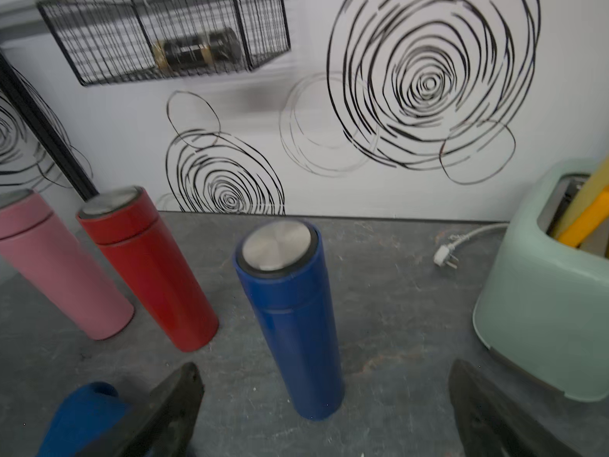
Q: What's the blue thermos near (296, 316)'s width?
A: Approximately 5.7 centimeters.
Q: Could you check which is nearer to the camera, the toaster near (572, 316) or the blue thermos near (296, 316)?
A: The blue thermos.
